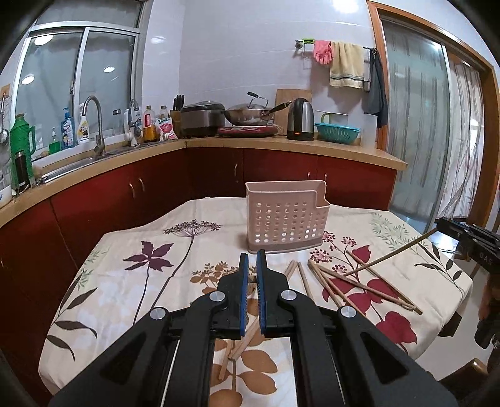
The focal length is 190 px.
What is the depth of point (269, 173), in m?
0.89
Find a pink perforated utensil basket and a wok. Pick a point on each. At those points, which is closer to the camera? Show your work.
Pink perforated utensil basket: pixel (287, 213), depth ≈ 38.2 cm
Wok: pixel (250, 113), depth ≈ 99.9 cm
Compare the depths: 38.2 < 99.9
Closer: pink perforated utensil basket
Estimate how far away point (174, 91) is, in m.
1.42
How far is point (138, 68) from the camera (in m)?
1.02
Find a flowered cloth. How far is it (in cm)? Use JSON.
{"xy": [167, 262], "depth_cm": 37.9}
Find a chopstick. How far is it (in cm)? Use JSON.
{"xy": [363, 263], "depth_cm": 36.3}
